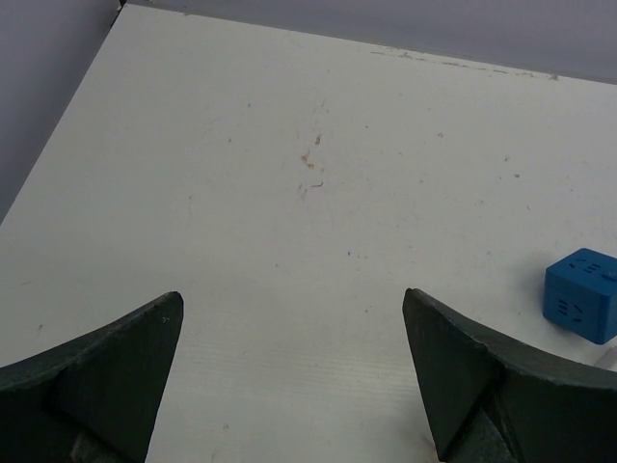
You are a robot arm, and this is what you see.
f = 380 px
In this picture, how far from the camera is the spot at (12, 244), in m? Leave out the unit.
0.369
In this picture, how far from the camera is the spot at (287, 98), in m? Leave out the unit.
0.492
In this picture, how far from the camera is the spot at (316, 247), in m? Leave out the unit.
0.400
